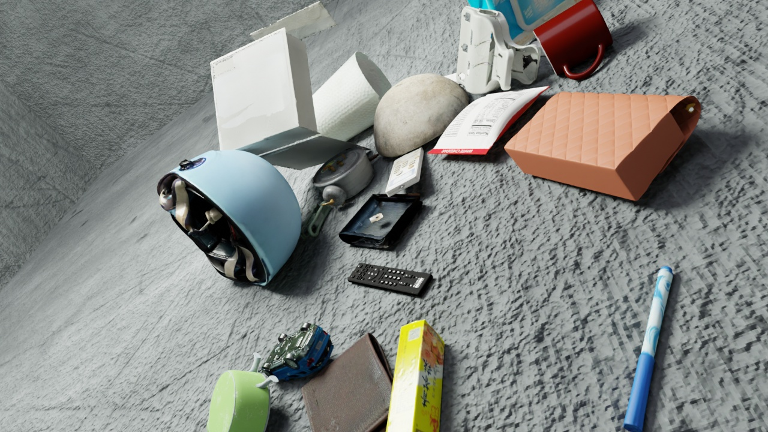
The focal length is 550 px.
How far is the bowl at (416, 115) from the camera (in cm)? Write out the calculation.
Edge pixels: (374, 144), (467, 93)
Real span across the line of sight ≈ 17.8 cm
Span in the image = sqrt((467 - 374)^2 + (144 - 93)^2) = 106 px
Depth = focal length * real span / span in the image = 550 * 17.8 / 106 = 92.4 cm
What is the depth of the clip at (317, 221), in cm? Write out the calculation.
Edge pixels: (326, 201), (306, 238)
Real span across the line of sight ≈ 7.0 cm
Span in the image = sqrt((326 - 306)^2 + (238 - 201)^2) = 42 px
Depth = focal length * real span / span in the image = 550 * 7.0 / 42 = 91.7 cm
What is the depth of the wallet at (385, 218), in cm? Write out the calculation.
Edge pixels: (340, 238), (419, 196)
Real span across the line of sight ≈ 12.6 cm
Span in the image = sqrt((419 - 340)^2 + (238 - 196)^2) = 89 px
Depth = focal length * real span / span in the image = 550 * 12.6 / 89 = 77.9 cm
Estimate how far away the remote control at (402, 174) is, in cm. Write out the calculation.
Edge pixels: (421, 147), (388, 196)
Real span across the line of sight ≈ 8.9 cm
Span in the image = sqrt((421 - 388)^2 + (196 - 147)^2) = 59 px
Depth = focal length * real span / span in the image = 550 * 8.9 / 59 = 83.0 cm
